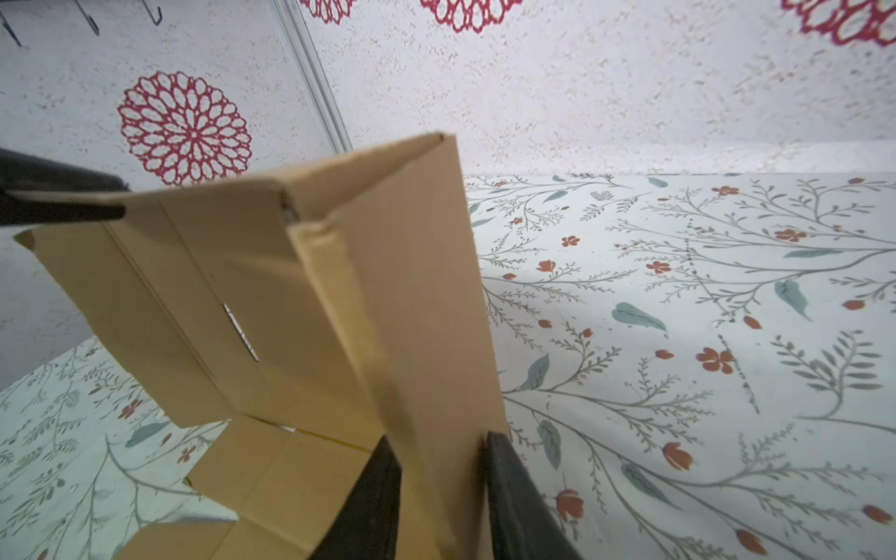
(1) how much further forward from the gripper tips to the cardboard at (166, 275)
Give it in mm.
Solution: 76
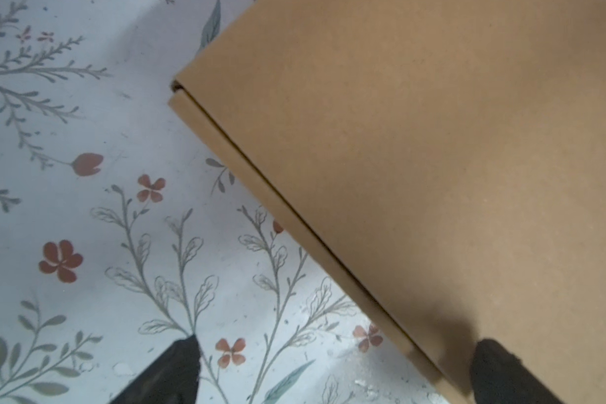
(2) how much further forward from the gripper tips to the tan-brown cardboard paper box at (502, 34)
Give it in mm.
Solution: 47
